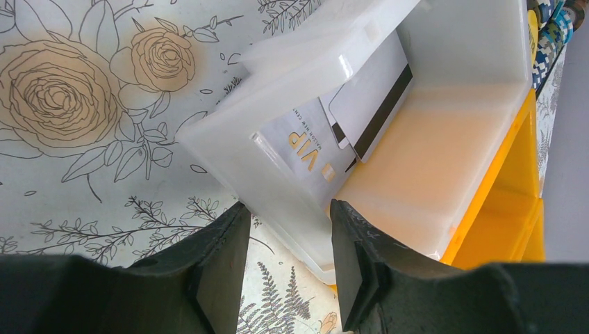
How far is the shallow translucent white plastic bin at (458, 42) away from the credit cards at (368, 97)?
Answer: 67 millimeters
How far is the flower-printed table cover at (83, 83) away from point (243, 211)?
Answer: 78 millimeters
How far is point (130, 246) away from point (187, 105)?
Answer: 68 millimeters
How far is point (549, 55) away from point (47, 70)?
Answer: 360 millimeters
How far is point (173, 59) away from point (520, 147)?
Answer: 241 millimeters
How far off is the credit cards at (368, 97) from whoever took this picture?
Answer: 199 millimeters
